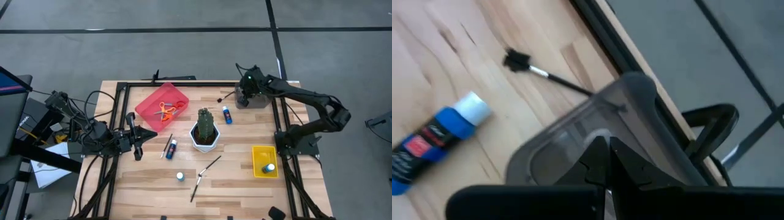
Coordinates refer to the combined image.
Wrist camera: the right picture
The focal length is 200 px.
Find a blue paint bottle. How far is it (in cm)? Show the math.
Position in the image: (435, 142)
Opposite edges: (420, 127), (445, 155)
Size in pixels = √((445 − 420)² + (155 − 127)²) = 38 px
True size ≈ 3.0 cm
Distance from the camera = focal length × true size / size in pixels = 200 × 3.0 / 38 = 15.8 cm
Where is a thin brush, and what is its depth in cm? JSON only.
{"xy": [546, 73], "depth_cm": 22.6}
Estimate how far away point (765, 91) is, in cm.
152.1
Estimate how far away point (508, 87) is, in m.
0.216
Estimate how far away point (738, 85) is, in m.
1.468
